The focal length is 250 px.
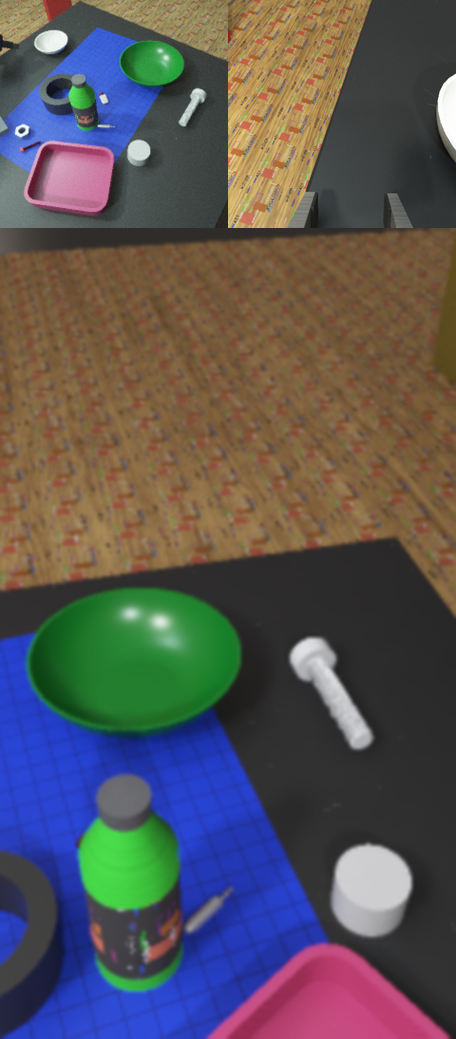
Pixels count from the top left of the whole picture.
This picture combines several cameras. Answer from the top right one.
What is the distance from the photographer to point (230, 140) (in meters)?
1.036

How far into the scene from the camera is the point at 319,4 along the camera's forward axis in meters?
1.686

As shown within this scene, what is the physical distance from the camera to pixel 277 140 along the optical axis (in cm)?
107.0

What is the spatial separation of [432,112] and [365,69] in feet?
0.228

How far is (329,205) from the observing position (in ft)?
0.507

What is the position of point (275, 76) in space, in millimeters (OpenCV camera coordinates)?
(-325, -185, 1268)

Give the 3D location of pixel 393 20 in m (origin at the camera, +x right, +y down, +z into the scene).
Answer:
(0.057, -0.103, 0.280)

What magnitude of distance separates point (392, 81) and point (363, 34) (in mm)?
64

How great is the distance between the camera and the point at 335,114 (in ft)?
0.638

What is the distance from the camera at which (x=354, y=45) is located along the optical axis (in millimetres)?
1506

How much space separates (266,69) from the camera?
4.207 ft

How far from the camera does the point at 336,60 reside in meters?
1.406

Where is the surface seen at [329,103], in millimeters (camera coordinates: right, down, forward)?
(-58, -51, 1226)

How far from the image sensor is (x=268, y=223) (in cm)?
88.3
